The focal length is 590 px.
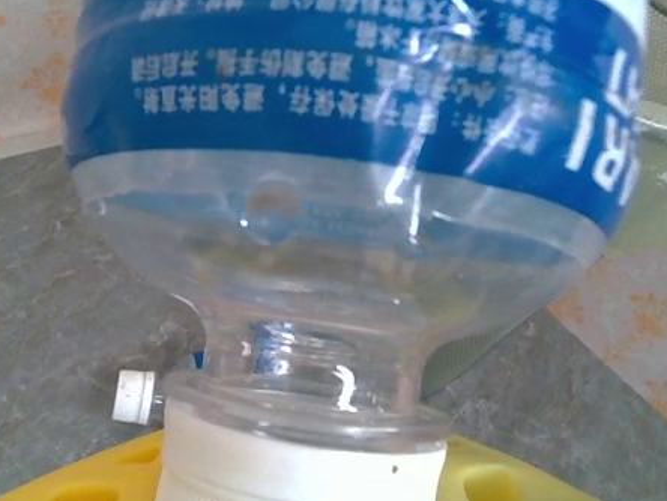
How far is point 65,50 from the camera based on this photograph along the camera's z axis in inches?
19.67

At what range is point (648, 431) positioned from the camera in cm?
54.1

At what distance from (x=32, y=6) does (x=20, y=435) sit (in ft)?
1.085

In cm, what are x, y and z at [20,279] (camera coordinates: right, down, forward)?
(-22.6, 2.1, 40.9)

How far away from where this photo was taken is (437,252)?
0.206 ft

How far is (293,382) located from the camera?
2.54 inches

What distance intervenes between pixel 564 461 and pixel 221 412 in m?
0.487

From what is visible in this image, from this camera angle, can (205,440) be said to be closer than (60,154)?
Yes

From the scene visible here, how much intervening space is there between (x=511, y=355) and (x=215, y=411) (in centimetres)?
51.5

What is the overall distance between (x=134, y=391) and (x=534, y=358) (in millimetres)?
365

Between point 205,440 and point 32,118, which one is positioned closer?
point 205,440

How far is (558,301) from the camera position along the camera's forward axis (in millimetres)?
670

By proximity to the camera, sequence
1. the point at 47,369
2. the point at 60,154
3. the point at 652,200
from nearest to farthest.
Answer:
the point at 652,200, the point at 47,369, the point at 60,154

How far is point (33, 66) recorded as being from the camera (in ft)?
1.604

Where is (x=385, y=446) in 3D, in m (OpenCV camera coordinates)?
(0.005, 0.020, 0.062)

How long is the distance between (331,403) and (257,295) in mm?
14

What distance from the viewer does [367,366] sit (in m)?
0.066

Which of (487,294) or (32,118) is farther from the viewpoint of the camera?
(32,118)

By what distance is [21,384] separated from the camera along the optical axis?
361mm

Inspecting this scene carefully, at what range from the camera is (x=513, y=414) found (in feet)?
1.629

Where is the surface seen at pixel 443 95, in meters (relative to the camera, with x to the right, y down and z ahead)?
(0.011, -0.015, 0.058)

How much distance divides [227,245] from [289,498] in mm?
26

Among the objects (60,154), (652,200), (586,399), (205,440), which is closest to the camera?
(205,440)
